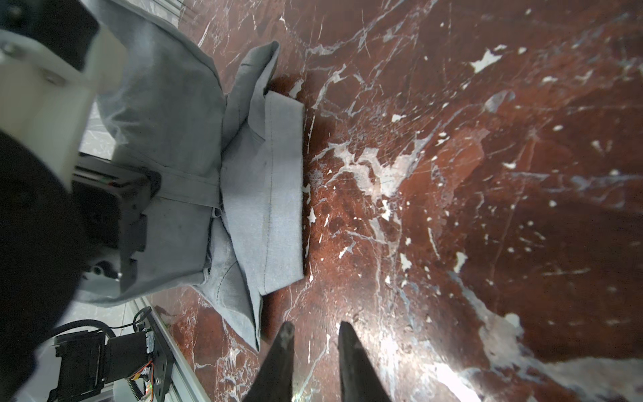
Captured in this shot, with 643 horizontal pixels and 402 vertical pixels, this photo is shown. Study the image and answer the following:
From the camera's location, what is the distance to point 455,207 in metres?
0.121

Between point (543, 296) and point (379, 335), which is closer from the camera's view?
point (543, 296)

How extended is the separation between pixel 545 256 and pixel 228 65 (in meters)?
0.406

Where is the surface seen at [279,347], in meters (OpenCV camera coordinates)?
(-0.012, 0.046, 0.077)

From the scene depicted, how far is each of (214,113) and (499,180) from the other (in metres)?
0.253

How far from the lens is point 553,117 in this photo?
100 millimetres

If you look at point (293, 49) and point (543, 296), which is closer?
point (543, 296)

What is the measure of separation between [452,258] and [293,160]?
13.5cm

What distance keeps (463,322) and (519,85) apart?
11.1 centimetres

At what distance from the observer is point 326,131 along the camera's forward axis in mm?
192

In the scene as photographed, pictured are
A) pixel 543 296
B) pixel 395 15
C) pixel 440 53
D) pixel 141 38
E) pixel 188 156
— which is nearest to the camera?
pixel 543 296

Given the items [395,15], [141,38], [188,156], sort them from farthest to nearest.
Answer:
[188,156], [141,38], [395,15]

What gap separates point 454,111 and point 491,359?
11.8 cm

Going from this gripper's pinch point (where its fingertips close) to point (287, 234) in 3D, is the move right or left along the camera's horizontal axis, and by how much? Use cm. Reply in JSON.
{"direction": "left", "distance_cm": 2.1}

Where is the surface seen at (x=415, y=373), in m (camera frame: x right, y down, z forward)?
(0.056, 0.088, 0.125)

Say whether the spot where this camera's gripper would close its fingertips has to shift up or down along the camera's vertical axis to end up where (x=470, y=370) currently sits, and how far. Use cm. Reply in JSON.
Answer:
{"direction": "down", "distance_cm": 2.5}

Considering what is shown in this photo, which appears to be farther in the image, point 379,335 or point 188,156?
point 188,156

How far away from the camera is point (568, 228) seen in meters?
0.093

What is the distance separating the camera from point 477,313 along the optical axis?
0.360 feet

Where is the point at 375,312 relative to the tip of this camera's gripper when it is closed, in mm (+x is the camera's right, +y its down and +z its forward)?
(41, 15, 50)

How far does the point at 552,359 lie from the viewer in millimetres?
92

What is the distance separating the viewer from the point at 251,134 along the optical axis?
9.63 inches

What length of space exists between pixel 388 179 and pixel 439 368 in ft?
0.332

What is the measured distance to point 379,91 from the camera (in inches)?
6.36

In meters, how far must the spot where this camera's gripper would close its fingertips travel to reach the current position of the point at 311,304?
0.089

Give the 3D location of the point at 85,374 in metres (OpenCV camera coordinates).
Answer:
(-0.325, 0.229, 0.322)

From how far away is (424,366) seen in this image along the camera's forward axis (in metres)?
0.122
